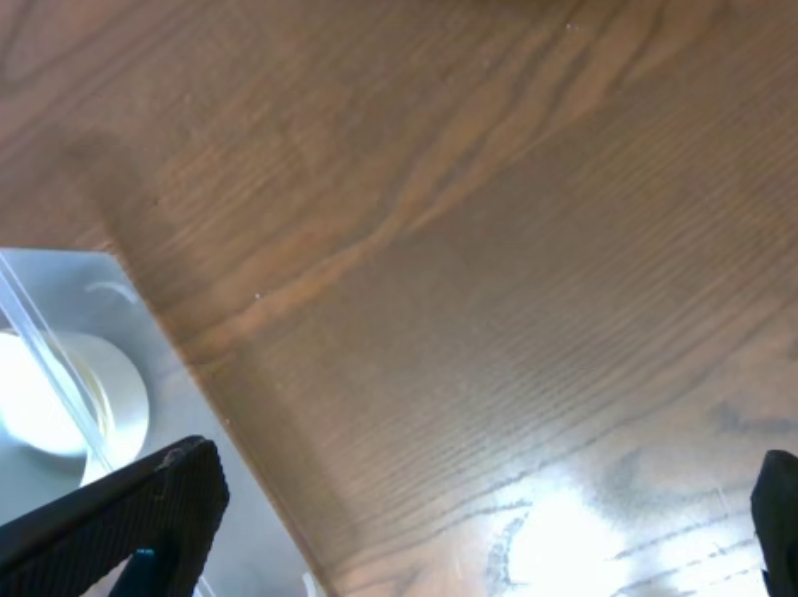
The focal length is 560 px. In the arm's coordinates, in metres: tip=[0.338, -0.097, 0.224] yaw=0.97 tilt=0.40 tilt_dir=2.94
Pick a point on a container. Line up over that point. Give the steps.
Container: at (69, 392)
Where the gripper would land: (547, 322)
Gap right in the picture ≈ -0.241 m
Gap up in the picture ≈ -0.033 m
Picture right, in the arm's axes = (cos(yaw), sin(yaw)) = (cos(0.97), sin(0.97)) = (0.565, 0.825)
Picture up, in the arm's axes = (-sin(yaw), cos(yaw)) = (-0.825, 0.565)
Move = gap right × picture right + gap up × picture up = -0.241 × (0.565, 0.825) + (-0.033) × (-0.825, 0.565) = (-0.109, -0.217) m
Target = tip + move = (0.338, -0.097) + (-0.109, -0.217) = (0.229, -0.314) m
Distance to move = √((-0.109)² + (-0.217)²) = 0.243 m
Lined up already (within 0.02 m)? 0.243 ≥ 0.02, so no
